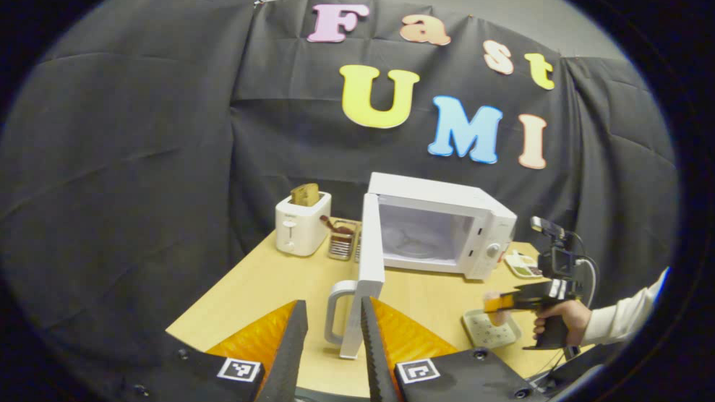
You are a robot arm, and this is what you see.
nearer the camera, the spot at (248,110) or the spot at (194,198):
The spot at (194,198)
